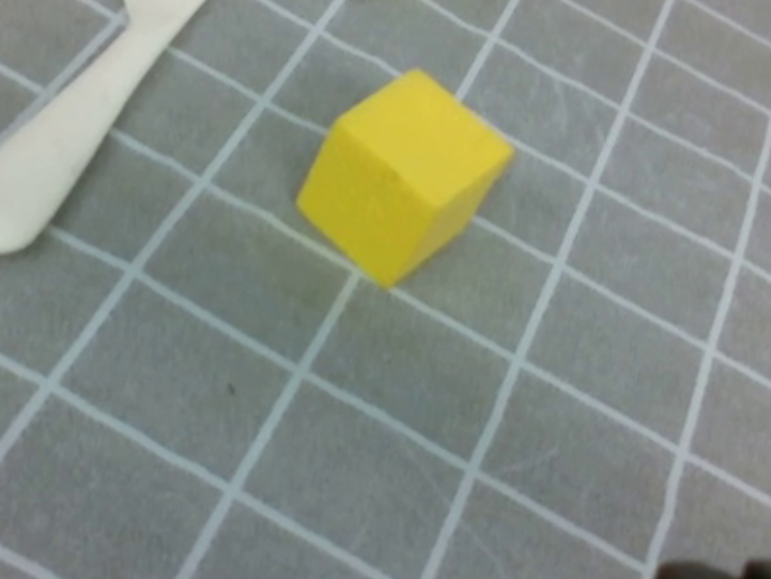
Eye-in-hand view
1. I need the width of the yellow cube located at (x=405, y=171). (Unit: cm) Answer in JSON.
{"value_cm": 4.8}
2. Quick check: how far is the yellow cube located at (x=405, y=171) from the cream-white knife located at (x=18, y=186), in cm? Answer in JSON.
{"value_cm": 9.5}
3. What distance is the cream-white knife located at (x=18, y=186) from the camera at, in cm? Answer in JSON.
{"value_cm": 28.5}
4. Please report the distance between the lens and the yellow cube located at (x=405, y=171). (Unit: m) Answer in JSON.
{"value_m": 0.289}
